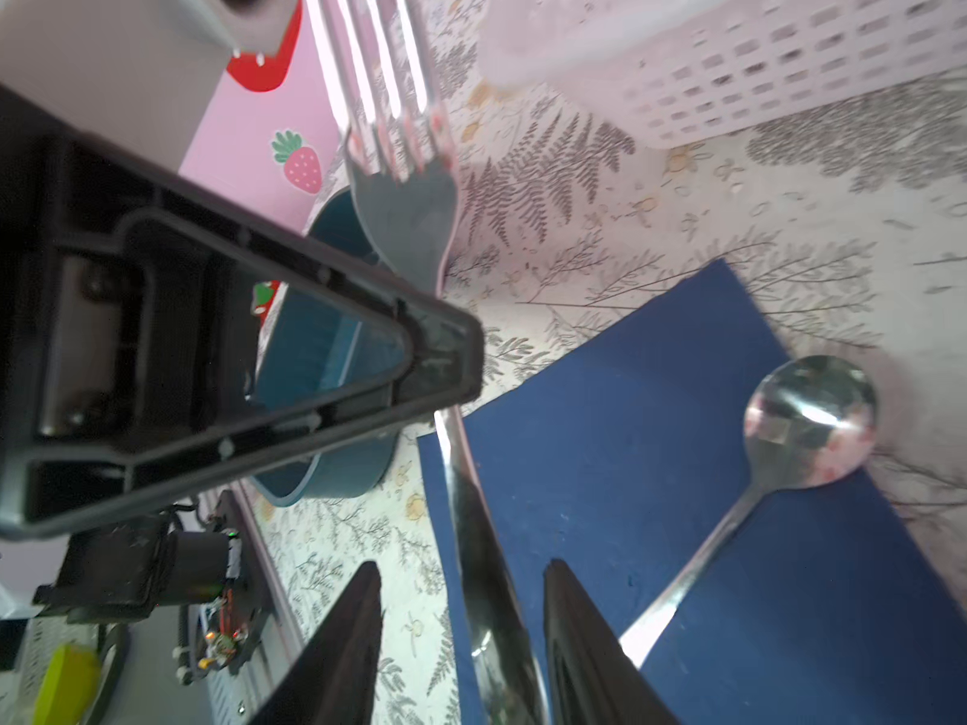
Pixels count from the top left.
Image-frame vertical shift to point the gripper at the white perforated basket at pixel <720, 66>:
up
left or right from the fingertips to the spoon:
right
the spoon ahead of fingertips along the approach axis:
52 mm
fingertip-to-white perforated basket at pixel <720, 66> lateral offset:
right: 102 mm
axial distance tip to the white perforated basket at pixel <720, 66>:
123 mm
